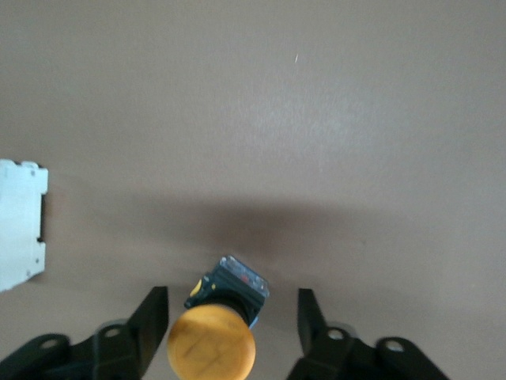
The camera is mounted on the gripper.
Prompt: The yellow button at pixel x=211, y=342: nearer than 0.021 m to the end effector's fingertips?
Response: no

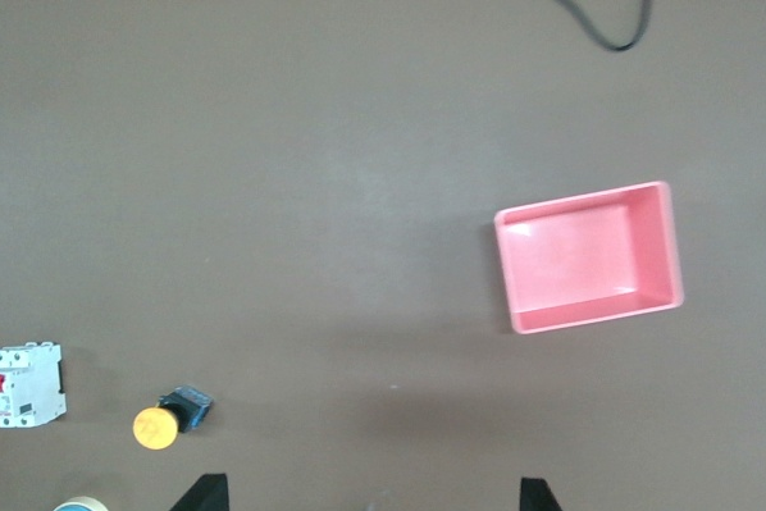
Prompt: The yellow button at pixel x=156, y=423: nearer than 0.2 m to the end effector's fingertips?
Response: no

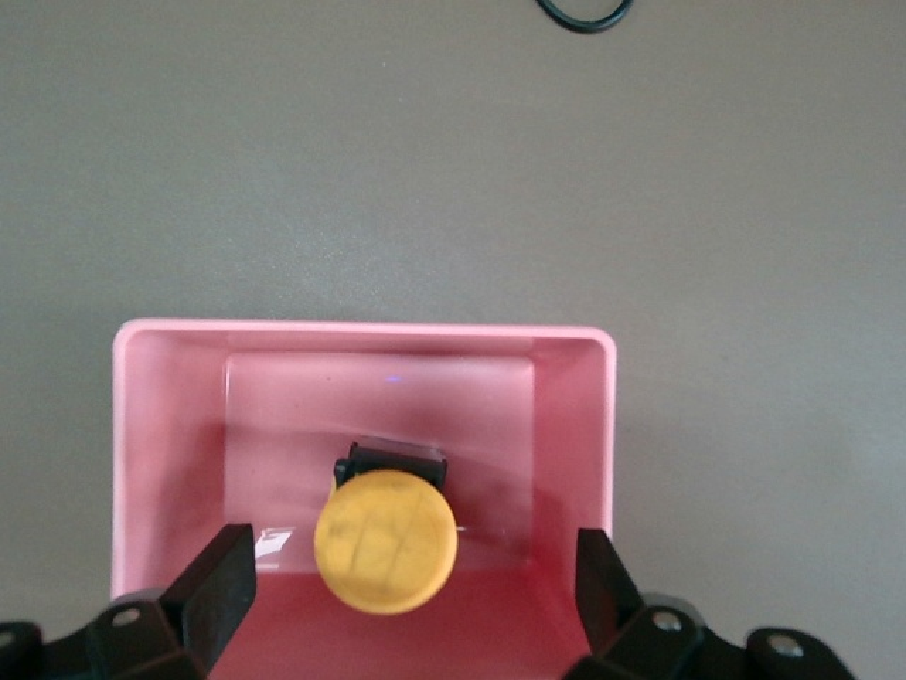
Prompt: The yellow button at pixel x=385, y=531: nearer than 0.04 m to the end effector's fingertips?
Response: yes

